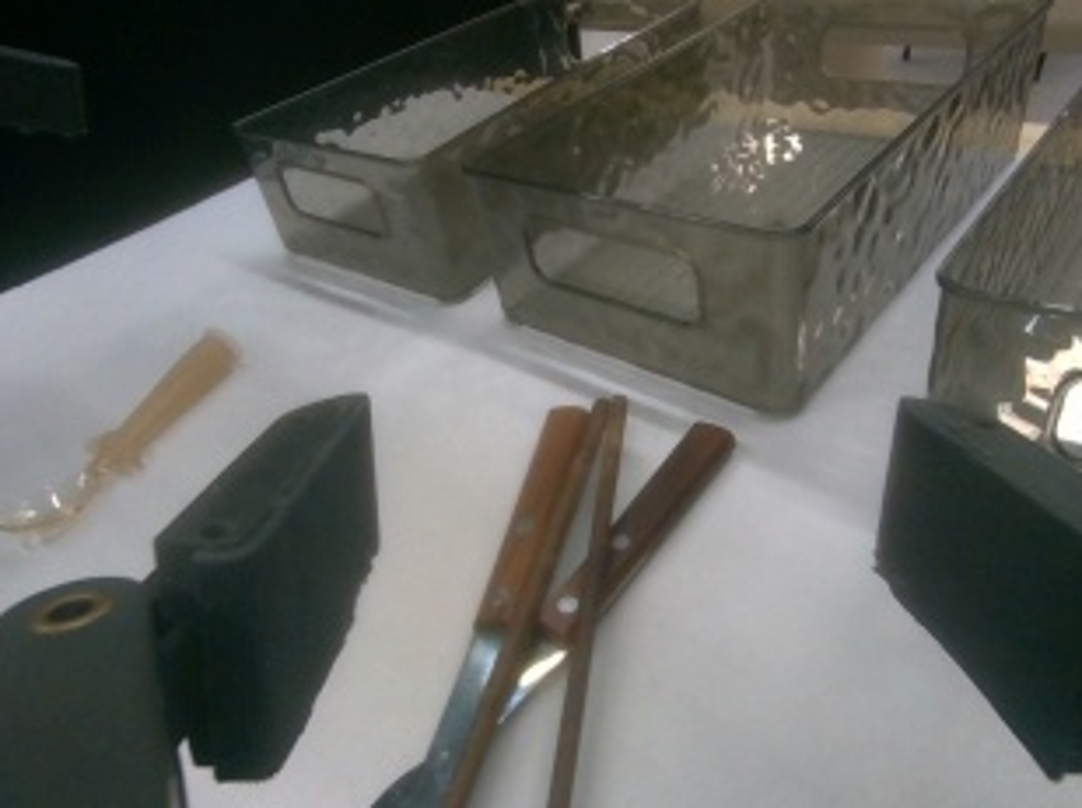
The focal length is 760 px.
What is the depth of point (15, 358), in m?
0.410
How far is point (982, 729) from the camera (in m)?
0.183
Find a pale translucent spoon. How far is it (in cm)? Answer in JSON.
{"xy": [117, 445], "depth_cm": 33.0}
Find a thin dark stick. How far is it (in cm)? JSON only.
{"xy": [555, 533], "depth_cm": 24.0}
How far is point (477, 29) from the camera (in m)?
0.527
